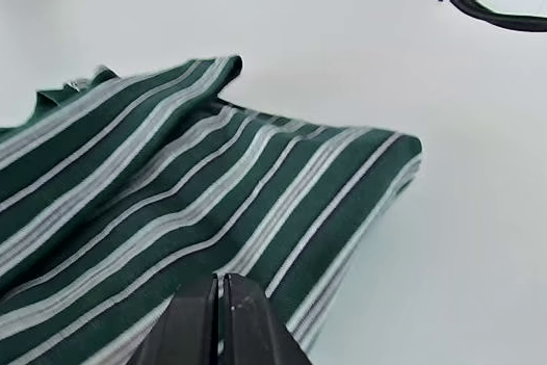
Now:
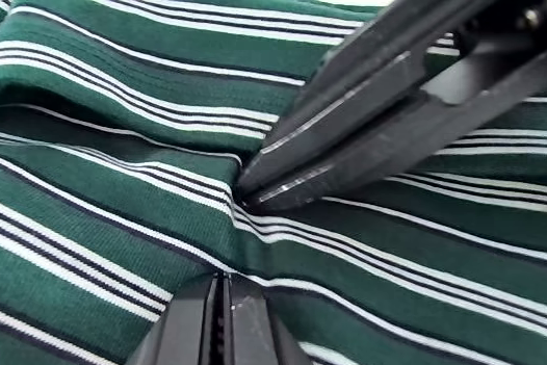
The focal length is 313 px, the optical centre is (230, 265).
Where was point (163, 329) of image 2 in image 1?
on the gripper
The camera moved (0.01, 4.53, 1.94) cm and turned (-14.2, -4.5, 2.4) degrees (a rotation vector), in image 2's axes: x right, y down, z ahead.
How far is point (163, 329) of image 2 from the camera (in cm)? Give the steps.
Match in image 1: it moves with the camera, so can't triangulate
Estimated depth ≈ 6.9 cm
